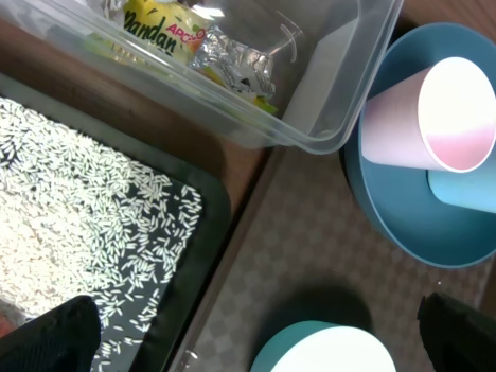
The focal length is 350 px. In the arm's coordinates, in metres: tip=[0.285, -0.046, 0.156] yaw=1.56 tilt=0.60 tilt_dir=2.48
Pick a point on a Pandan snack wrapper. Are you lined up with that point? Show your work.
Pandan snack wrapper: pixel (161, 35)
Going straight down, the gripper lands at: (168, 240)
Gap right in the image ≈ -0.009 m
Gap up in the image ≈ 0.141 m
Image right, in the arm's axes = (cos(yaw), sin(yaw)) = (cos(1.56), sin(1.56)) = (0.011, 1.000)
Image up, in the arm's axes = (-sin(yaw), cos(yaw)) = (-1.000, 0.011)
Move = gap right × image right + gap up × image up = -0.009 × (0.011, 1.000) + 0.141 × (-1.000, 0.011) = (-0.141, -0.007) m
Goal = tip + move = (0.285, -0.046) + (-0.141, -0.007) = (0.144, -0.053) m
Distance to move = √((-0.141)² + (-0.007)²) = 0.141 m
Lined up (within 0.02 m)? 0.141 ≥ 0.02, so no
